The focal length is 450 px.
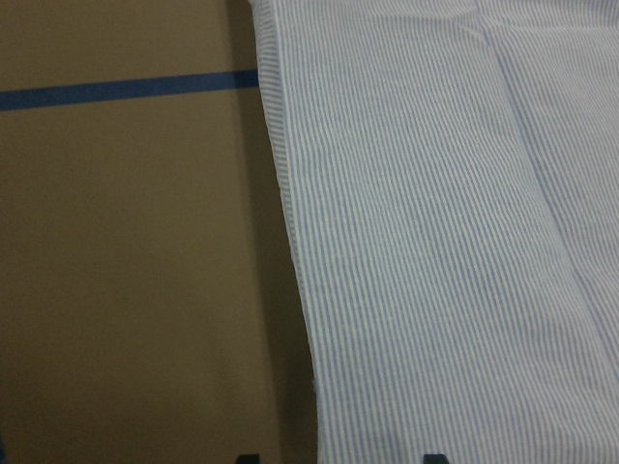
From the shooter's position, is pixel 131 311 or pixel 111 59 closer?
pixel 131 311

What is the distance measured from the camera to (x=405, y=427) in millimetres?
162

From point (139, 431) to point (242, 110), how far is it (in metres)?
0.143

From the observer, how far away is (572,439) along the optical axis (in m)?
0.171

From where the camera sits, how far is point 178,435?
16.8cm

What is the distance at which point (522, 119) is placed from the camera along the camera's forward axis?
228 mm

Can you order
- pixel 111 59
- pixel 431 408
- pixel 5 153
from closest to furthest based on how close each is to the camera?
pixel 431 408 < pixel 5 153 < pixel 111 59

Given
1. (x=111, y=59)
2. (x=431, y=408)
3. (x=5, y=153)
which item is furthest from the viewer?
(x=111, y=59)

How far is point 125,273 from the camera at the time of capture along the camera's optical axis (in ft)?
0.596

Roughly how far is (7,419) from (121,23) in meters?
0.178

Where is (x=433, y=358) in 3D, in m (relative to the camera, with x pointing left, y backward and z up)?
(-0.047, -0.172, -0.047)

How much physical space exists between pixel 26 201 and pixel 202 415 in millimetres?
112

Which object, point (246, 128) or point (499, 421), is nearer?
point (499, 421)

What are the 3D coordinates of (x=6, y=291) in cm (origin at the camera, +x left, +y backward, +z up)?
(11.7, -17.2, -2.2)

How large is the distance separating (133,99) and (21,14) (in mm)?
69

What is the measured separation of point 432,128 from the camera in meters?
0.212

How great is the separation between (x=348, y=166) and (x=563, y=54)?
0.508 feet

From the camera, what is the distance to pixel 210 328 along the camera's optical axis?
7.14 inches

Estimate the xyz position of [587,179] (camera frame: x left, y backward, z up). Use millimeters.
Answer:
(-137, -222, 27)

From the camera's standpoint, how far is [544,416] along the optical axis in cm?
17.1

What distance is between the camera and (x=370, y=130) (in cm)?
20.5

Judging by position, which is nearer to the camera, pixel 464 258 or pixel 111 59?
pixel 464 258

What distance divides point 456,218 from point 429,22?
112 mm
